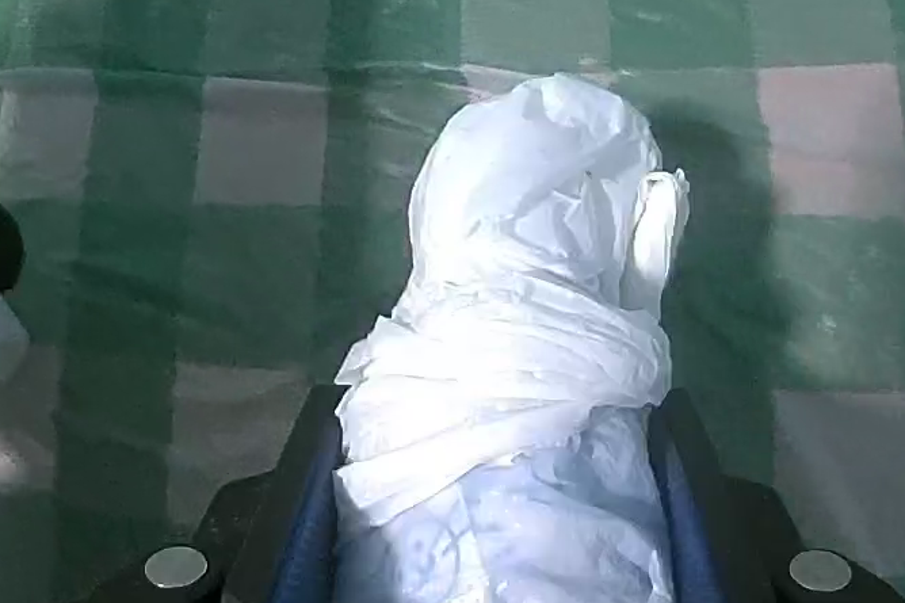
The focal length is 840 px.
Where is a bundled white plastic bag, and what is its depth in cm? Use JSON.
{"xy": [499, 508], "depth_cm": 8.4}
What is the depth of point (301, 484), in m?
0.09
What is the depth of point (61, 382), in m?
0.17
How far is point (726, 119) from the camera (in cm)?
16.1
